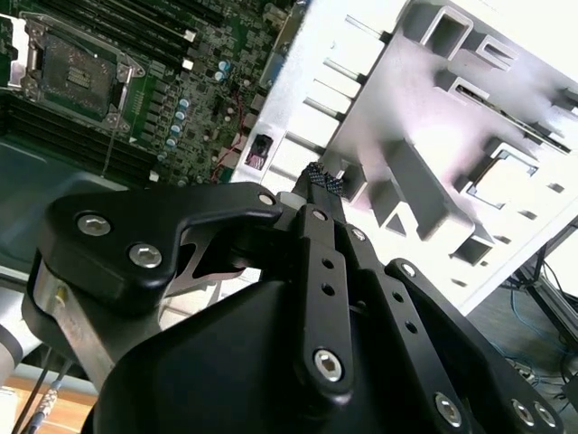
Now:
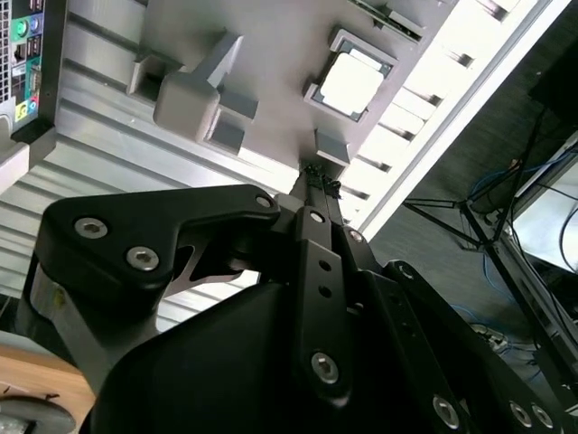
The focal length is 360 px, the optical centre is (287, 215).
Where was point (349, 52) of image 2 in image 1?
[505, 159]
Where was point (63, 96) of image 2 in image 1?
hidden
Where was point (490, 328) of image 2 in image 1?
[518, 362]
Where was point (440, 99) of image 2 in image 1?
[563, 189]
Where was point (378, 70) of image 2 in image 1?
[526, 171]
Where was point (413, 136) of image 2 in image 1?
[536, 216]
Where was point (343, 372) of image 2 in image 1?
on the gripper
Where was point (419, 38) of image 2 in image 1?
[569, 151]
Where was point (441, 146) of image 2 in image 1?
[558, 224]
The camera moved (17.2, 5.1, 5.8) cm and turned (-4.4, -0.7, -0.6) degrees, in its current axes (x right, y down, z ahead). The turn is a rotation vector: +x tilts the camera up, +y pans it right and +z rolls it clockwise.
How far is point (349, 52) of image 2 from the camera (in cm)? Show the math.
Match in image 1: (505, 159)
Lens distortion: small
Corrected for the turn = (505, 159) rotated by (4.4, 0.7, 0.6) degrees = (515, 132)
Disparity in x = 515 − 349 = 166 px
Pixels from centre = 515 − 287 = 228 px
Depth = (focal length × move right − pixels from centre × move ahead) ÷ disparity = (360 × 17.2 − 228 × 5.8) ÷ 166 = (6192 − 1322.4) ÷ 166 = 4869.6 ÷ 166 = 29.3 cm
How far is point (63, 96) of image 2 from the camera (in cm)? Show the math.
Match in image 1: hidden, so can't triangulate
Estimated depth ≈ 33.5 cm
